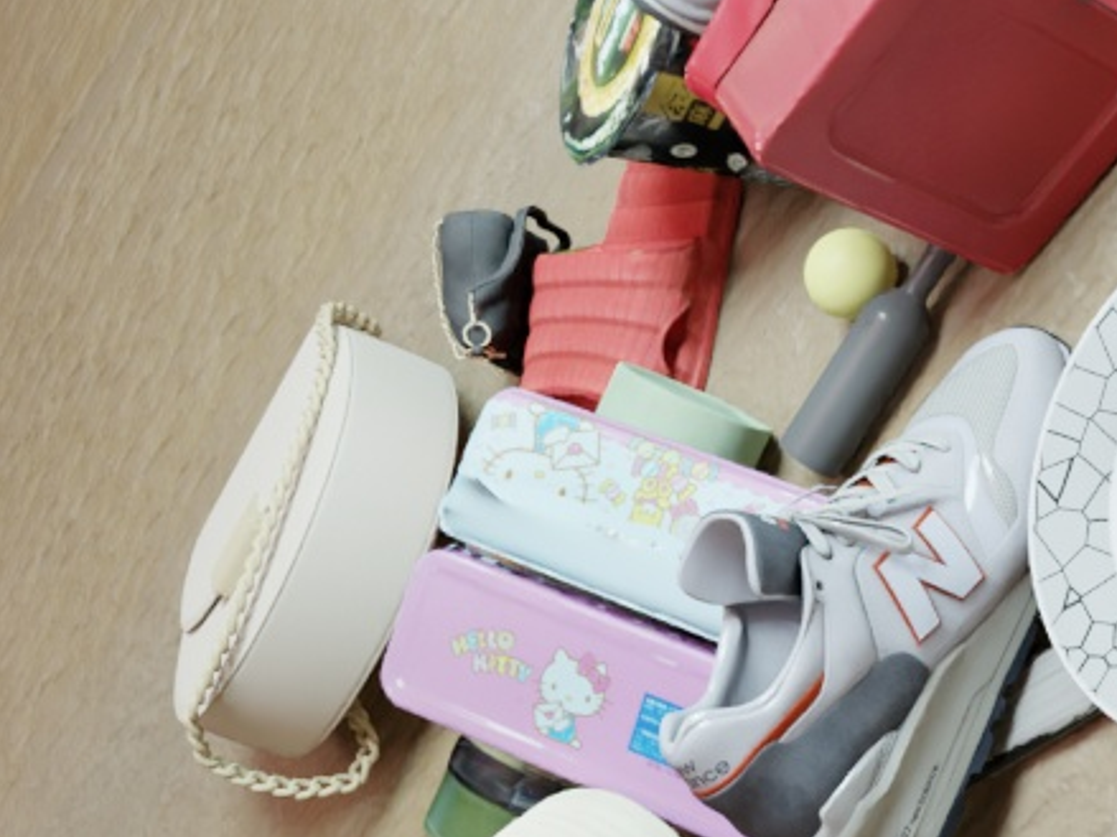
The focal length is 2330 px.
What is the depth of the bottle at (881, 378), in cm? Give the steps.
Opposite edges: (944, 250), (805, 471)
Actual span ≈ 11.1 cm
Span in pixels = √((944 − 805)² + (471 − 250)²) = 261 px
Distance from the camera = focal length × actual span / span in pixels = 2330 × 11.1 / 261 = 99.1 cm
